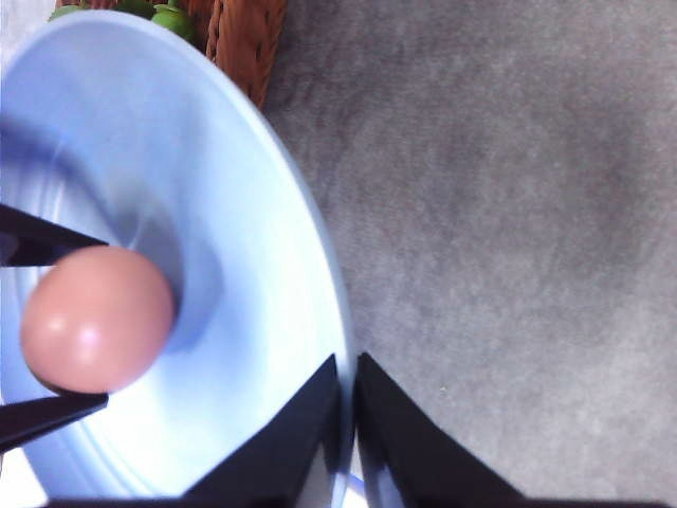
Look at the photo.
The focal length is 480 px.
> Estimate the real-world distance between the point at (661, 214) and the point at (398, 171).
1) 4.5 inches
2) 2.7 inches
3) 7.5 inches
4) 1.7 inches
1) 4.5 inches
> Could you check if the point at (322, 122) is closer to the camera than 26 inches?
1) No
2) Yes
2) Yes
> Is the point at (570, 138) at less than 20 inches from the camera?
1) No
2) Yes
2) Yes
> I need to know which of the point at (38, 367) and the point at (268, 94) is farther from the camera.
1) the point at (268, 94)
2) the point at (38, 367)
1) the point at (268, 94)
